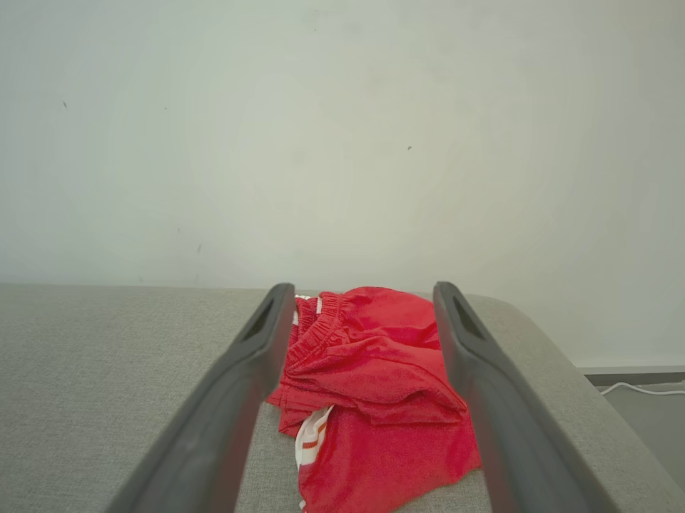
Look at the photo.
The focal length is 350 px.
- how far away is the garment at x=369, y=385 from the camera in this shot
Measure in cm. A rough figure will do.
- I'd say 25 centimetres.
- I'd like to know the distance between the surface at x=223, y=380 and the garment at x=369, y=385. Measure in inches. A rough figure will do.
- They're about 8 inches apart.
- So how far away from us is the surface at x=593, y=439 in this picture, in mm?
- Around 269 millimetres.
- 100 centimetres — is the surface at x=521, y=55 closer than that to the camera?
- Yes
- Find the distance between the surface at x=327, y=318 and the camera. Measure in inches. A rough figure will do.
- Around 12 inches.
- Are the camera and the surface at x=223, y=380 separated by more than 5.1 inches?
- No
